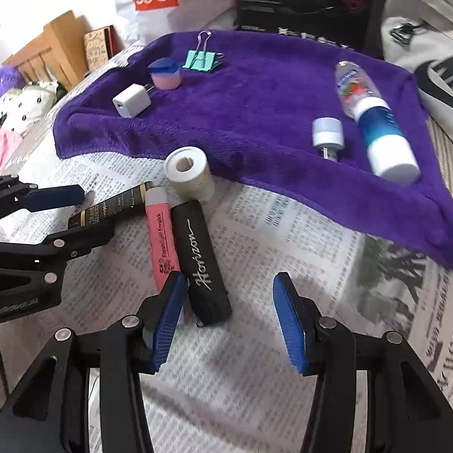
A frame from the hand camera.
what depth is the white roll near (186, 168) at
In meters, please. About 0.149 m.
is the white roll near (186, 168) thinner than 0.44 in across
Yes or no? No.
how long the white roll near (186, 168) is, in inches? About 1.4 in.
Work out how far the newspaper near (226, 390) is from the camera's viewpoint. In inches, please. About 4.1 in.
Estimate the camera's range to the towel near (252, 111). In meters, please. About 0.195 m.
